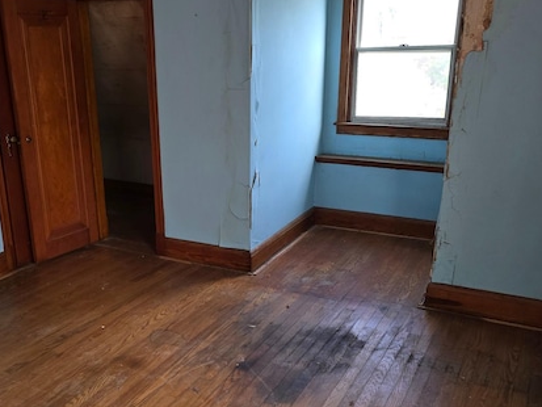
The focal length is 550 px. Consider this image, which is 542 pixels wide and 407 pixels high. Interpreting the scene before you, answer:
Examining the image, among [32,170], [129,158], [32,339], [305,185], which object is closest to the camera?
[32,339]

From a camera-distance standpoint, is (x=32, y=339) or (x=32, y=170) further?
(x=32, y=170)

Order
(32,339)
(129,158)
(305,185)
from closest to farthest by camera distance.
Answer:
1. (32,339)
2. (305,185)
3. (129,158)

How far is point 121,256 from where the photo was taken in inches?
163

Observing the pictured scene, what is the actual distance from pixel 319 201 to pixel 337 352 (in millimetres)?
2328

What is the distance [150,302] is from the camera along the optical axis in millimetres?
3372

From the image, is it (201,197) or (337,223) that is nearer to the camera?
(201,197)

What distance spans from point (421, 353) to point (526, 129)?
1.31 metres

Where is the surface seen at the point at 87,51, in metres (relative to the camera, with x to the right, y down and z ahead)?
(-1.40, -1.15, 4.16)

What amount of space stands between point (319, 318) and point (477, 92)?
4.97ft

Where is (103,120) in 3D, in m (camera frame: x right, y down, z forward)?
(-1.86, -0.92, 6.00)

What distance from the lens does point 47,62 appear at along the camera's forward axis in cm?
383

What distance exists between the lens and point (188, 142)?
3.88 meters

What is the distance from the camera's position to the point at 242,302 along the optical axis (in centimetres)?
341

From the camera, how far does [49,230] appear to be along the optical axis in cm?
400

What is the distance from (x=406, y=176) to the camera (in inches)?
185

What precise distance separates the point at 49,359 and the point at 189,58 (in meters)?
2.13

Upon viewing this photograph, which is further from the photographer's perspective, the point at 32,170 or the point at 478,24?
the point at 32,170

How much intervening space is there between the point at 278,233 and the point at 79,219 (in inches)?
62.7

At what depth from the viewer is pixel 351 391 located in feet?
8.22

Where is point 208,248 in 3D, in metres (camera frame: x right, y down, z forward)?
(-0.47, 0.34, 4.01)

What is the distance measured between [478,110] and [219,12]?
65.9 inches

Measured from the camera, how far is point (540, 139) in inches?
119
